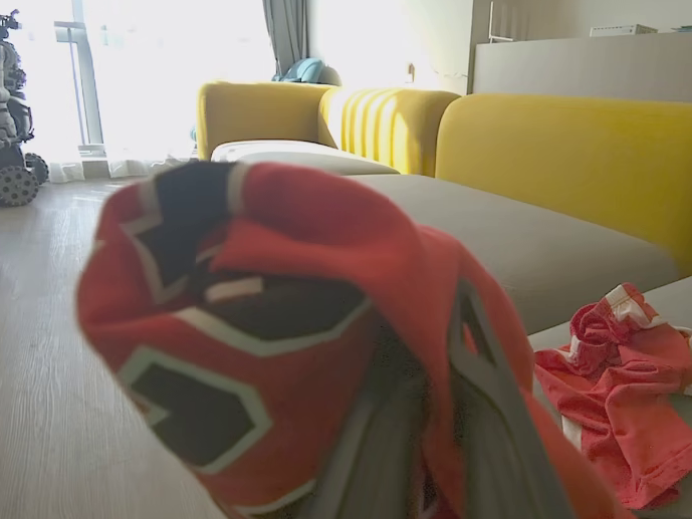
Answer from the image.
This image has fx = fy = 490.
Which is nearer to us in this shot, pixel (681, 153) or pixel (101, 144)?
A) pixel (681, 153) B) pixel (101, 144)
A)
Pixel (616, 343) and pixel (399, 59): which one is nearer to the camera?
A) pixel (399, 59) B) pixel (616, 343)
B)
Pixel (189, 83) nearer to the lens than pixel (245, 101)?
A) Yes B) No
B)
